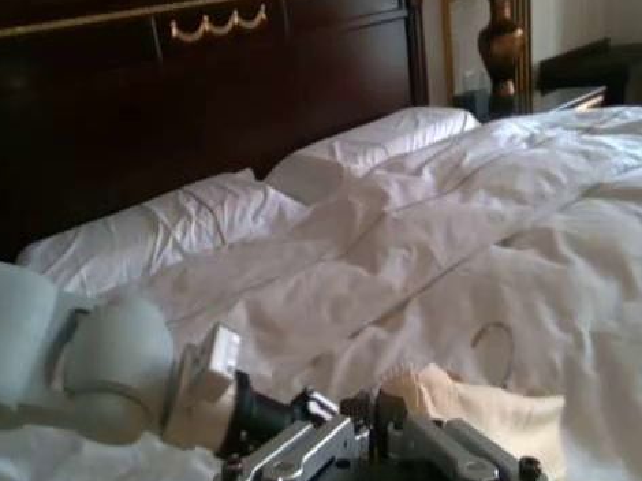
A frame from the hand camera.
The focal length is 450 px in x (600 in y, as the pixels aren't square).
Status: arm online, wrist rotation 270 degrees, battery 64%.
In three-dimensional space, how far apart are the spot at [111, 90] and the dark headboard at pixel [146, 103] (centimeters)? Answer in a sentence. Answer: The 3D distance between the spot at [111, 90] and the dark headboard at pixel [146, 103] comes to 11 centimetres.
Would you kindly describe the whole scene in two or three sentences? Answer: A bed with rumpled white bedding and white pillows stands against a dark headboard with gold-coloured trim. In the foreground, parts of a robot are visible beside a beige piece of cloth, with a thin curved hook just above it. A vase-like brown object stands in the background beyond the bed.
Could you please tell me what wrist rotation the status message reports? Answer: The reported wrist rotation is 270 degrees.
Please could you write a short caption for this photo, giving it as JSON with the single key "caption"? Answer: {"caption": "A robot working over a bed with white bedding and a piece of beige cloth"}
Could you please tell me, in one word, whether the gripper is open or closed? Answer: Closed
